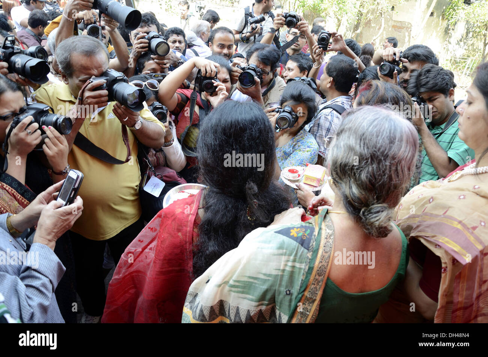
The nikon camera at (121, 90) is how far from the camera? 1.53 metres, roughly.
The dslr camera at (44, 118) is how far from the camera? 1.44 metres, roughly.
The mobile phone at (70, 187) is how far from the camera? 1.32 metres, roughly.
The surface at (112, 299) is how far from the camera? 1.38 metres, roughly.
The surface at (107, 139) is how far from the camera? 1.68 metres, roughly.
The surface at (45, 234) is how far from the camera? 1.27 metres, roughly.
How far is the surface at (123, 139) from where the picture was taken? It's roughly 1.69 metres from the lens.
